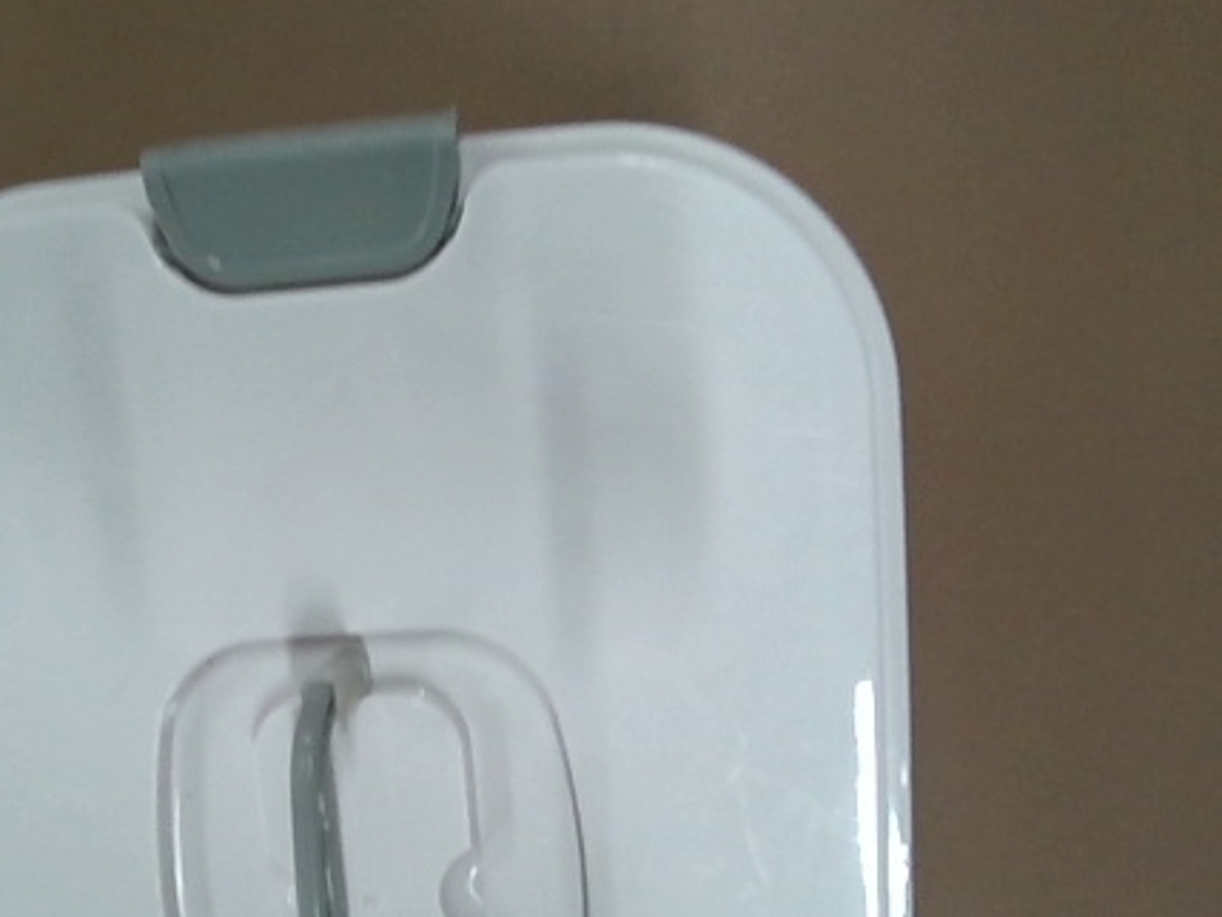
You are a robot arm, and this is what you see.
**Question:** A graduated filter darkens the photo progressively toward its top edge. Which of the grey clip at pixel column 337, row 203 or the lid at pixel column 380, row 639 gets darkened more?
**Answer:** the grey clip

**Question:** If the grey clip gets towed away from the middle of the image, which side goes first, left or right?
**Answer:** left

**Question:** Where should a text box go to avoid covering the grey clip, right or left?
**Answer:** right

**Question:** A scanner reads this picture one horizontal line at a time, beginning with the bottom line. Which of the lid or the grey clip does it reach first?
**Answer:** the lid

